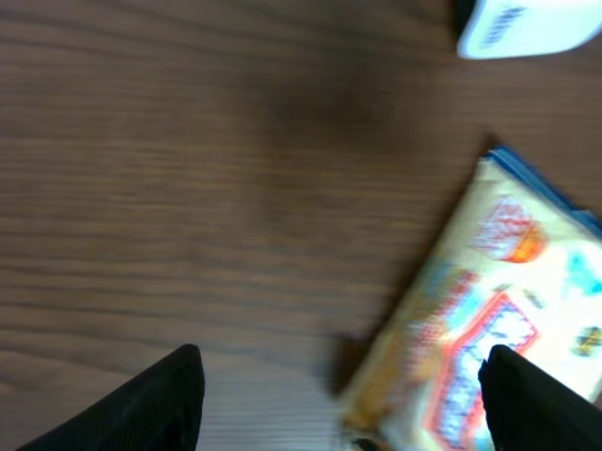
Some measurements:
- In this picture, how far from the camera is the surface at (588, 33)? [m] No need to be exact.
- 0.21 meters.
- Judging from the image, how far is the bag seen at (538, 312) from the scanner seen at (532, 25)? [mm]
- 150 millimeters.
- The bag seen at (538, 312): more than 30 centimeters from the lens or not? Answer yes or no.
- No.
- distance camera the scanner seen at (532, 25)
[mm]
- 198 millimeters.
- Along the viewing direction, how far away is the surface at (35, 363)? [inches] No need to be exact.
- 9 inches.
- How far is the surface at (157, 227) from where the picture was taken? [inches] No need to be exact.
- 9 inches.
